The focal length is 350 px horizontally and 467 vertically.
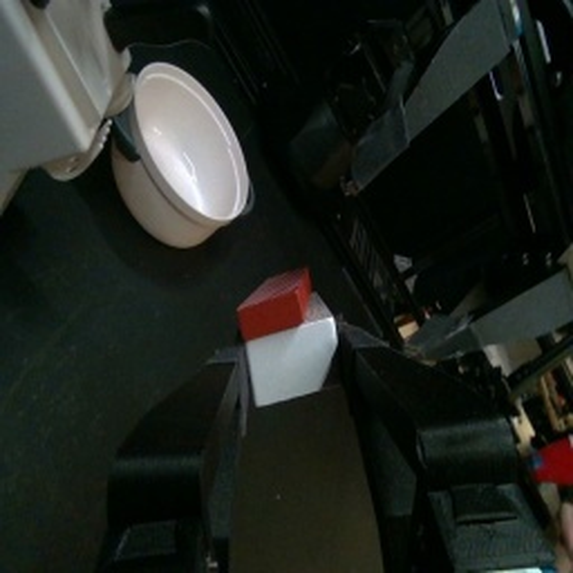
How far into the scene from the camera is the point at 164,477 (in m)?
0.070

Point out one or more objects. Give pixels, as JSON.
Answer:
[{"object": "bowl", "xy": [186, 155]}, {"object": "salmon sushi", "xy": [274, 312]}]

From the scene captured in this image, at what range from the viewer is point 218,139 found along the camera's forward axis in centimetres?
34.9

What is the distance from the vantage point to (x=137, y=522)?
0.069 metres

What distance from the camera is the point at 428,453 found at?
0.234 feet

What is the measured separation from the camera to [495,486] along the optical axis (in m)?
0.072

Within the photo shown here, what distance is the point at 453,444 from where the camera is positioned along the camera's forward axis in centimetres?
7.2

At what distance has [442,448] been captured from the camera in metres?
0.072
